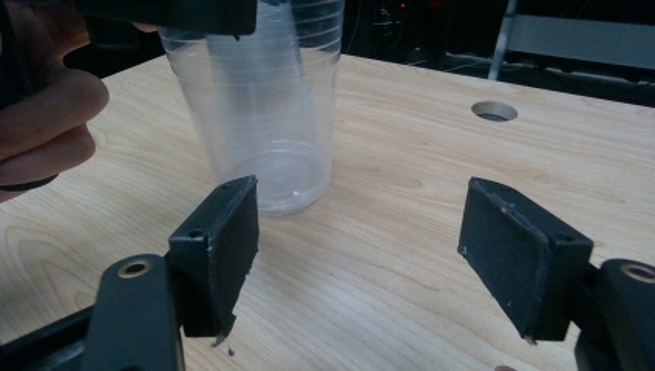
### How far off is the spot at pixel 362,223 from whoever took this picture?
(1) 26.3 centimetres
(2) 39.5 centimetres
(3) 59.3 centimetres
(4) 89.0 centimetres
1

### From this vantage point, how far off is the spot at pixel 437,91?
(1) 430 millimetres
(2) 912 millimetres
1

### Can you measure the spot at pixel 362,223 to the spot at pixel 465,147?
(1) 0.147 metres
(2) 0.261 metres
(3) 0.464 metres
1

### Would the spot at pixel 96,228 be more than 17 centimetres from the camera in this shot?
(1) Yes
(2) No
1

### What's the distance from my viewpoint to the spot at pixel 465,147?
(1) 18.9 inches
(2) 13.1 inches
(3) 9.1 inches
2

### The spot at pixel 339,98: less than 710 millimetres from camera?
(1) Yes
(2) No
1

